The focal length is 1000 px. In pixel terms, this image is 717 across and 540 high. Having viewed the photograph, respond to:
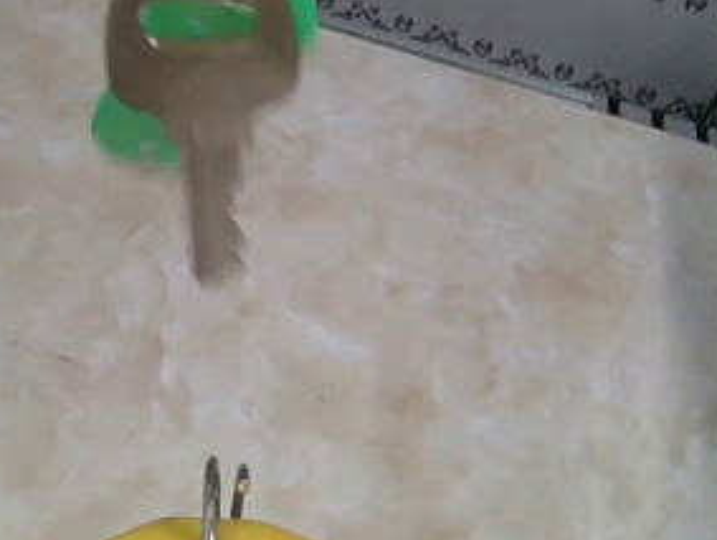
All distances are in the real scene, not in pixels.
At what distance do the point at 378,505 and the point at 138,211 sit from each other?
7.41 inches

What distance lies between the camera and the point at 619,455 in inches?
18.48

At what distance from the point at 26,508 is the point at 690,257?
0.378 meters

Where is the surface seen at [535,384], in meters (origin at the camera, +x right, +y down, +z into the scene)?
(0.080, 0.052, 0.485)

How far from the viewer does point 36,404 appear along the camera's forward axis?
0.406m

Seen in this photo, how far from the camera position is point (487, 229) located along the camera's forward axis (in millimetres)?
552

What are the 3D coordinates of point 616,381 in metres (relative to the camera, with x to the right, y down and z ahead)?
(0.119, 0.052, 0.498)

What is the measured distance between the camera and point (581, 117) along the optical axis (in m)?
0.643

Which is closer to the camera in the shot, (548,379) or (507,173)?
(548,379)

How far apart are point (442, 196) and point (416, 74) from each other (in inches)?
4.35

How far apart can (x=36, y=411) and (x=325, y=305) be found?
148 mm

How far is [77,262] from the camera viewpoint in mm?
463

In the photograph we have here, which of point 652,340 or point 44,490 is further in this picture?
point 652,340

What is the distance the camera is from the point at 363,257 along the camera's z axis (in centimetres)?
51.3

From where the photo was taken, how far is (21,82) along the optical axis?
54.1 centimetres

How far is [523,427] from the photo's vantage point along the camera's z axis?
46.5 centimetres

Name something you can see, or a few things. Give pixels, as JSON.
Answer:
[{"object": "green-headed key", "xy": [133, 128]}]

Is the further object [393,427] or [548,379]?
[548,379]
